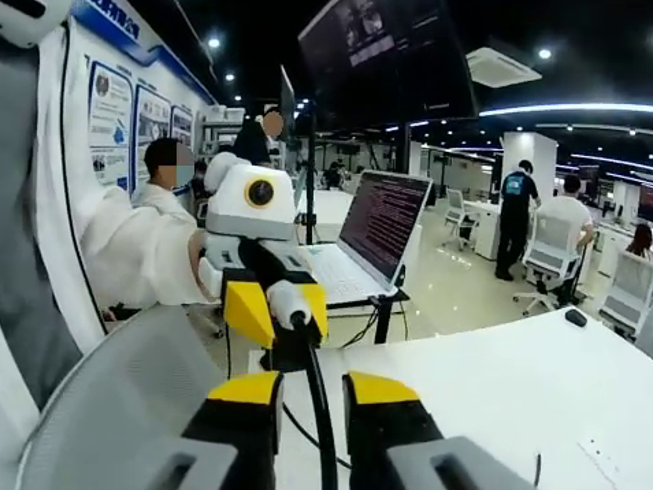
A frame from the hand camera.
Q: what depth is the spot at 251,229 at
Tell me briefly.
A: About 24.7 cm from the camera.
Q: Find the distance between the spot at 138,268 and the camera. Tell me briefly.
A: Roughly 29.5 cm.
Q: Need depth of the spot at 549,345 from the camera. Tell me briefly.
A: Roughly 60.5 cm.
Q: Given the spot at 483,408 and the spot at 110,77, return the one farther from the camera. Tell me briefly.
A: The farther one is the spot at 110,77.
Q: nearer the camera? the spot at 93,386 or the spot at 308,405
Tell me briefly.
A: I'd say the spot at 93,386.
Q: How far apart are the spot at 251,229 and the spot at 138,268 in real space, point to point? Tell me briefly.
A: About 17.2 cm apart.
